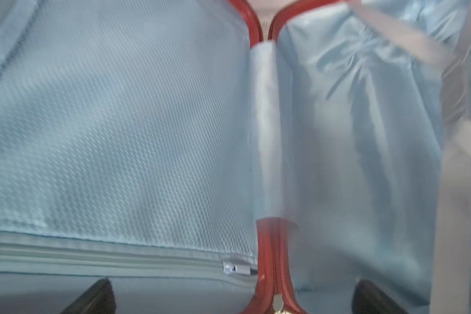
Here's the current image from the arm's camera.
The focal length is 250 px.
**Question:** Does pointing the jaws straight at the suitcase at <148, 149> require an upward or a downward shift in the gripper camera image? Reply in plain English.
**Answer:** Move the hand up.

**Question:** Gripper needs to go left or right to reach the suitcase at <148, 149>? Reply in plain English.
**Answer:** Confirmed: left.

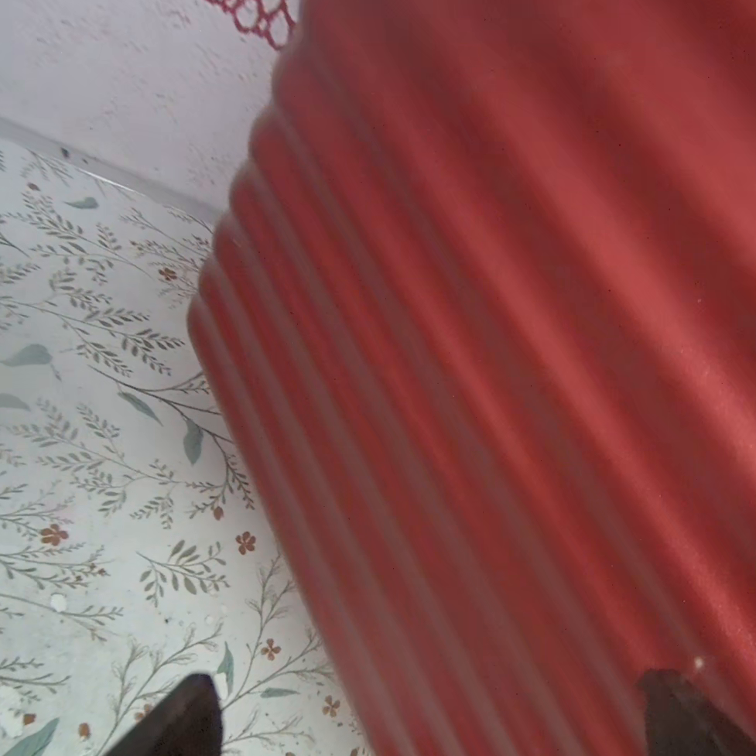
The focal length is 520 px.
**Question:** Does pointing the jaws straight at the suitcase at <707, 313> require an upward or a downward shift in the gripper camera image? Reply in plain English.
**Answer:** Move the hand up.

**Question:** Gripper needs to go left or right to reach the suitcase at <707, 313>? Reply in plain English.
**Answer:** Confirmed: right.

